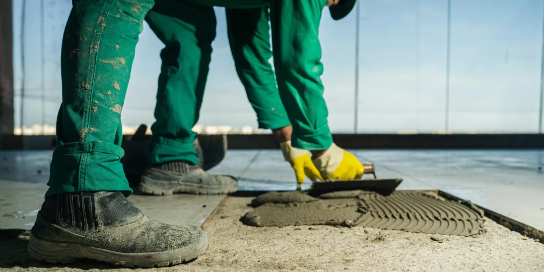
* **real distance the worn leather boot located at <109, 232> to the point at <236, 21>:** 2.7 feet
* **3D dist the rolled-up trouser cuff located at <87, 168> to the notched trowel located at <357, 184>:** 2.2 feet
* **the yellow work glove located at <339, 164> depth value:** 4.7 feet
